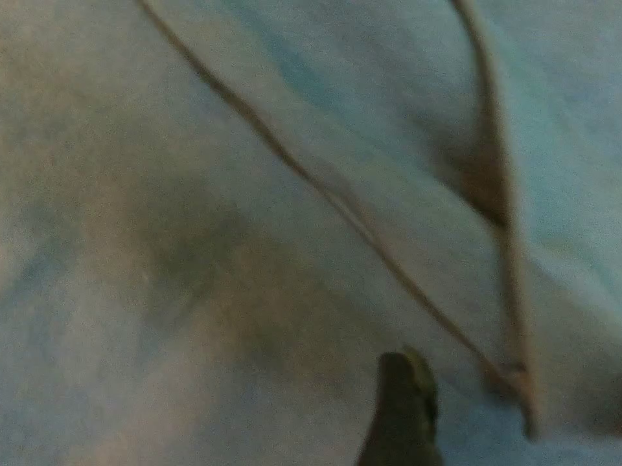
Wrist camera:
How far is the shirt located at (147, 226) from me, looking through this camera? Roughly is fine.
~14 centimeters
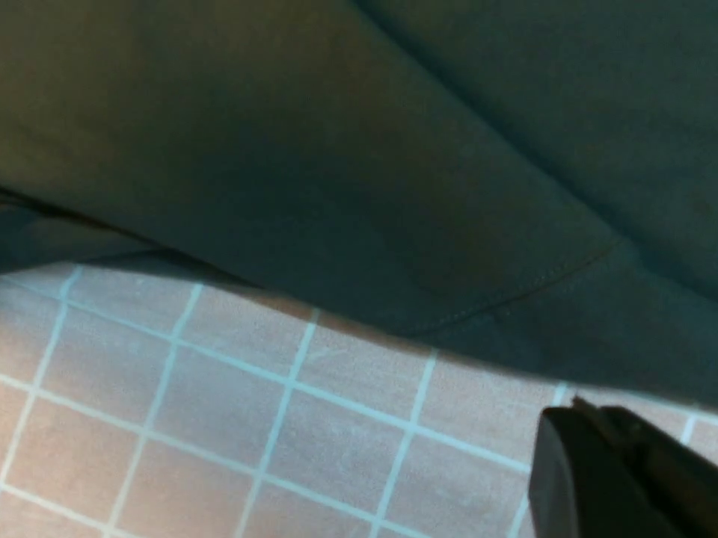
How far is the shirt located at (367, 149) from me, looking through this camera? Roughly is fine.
~25 centimeters
